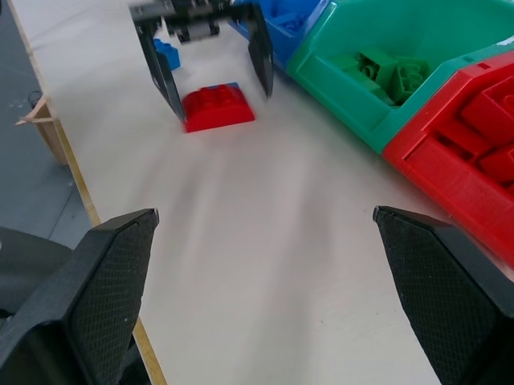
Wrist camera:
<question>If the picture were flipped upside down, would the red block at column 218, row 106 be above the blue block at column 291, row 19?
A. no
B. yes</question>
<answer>B</answer>
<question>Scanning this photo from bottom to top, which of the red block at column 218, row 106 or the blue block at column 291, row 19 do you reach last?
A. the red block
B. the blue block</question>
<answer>B</answer>
